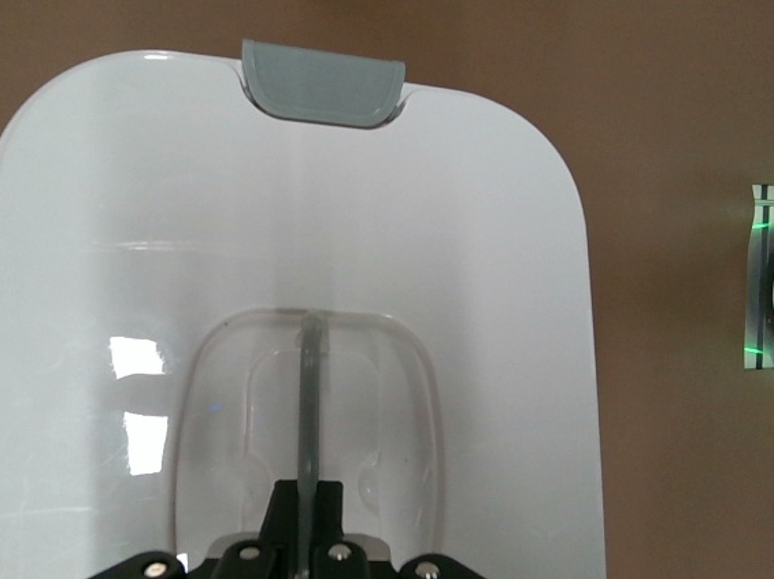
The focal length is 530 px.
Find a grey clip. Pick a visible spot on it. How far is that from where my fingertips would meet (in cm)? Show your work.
Where the fingertips would meet: pixel (306, 513), depth: about 16.4 cm
Grey clip: pixel (297, 84), depth: about 20.0 cm
Forward = object depth - fingertip depth = 20.0 - 16.4 = 3.6 cm
Right of the fingertips: about -0.6 cm
Down from the fingertips: about -14.9 cm
Straight-line distance = sqrt(forward^2 + right^2 + down^2) = sqrt(3.6^2 + (-0.6)^2 + (-14.9)^2) = 15.3 cm
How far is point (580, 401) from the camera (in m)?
0.203
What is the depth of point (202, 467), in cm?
19.3
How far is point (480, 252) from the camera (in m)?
0.210
